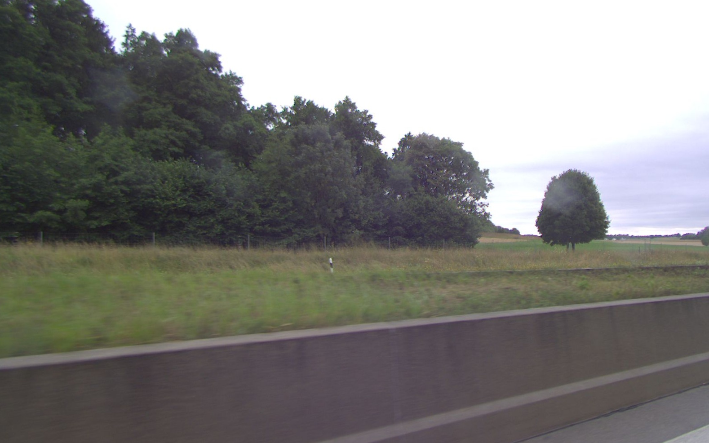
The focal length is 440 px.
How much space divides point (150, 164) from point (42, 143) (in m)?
6.94

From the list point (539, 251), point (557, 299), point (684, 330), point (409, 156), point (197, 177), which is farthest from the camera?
point (409, 156)

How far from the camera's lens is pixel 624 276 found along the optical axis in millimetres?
7010

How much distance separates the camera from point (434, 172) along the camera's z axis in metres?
50.8

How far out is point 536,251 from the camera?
124 feet

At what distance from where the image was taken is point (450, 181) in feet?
171

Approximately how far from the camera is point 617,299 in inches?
165

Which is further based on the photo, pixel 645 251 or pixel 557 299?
pixel 645 251

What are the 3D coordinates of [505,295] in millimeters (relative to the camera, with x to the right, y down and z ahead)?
(1562, 734, 4453)

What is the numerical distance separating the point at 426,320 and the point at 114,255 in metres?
23.6

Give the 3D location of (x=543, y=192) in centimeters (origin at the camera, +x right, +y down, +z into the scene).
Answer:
(2168, -319, 4946)

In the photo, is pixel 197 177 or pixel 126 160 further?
pixel 197 177

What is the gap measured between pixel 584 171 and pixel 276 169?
112ft

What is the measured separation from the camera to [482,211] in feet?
174

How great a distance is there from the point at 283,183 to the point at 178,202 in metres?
8.92

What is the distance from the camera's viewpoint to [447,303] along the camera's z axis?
3.77 meters

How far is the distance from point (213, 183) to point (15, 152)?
11.7 metres

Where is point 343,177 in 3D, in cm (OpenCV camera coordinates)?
(-85, -370, 3902)

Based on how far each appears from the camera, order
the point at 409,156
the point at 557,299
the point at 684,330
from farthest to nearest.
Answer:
the point at 409,156
the point at 684,330
the point at 557,299

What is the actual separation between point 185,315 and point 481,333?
2.15m

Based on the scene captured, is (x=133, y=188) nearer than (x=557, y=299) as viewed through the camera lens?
No

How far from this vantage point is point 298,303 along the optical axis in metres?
3.31

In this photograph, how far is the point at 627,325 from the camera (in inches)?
162
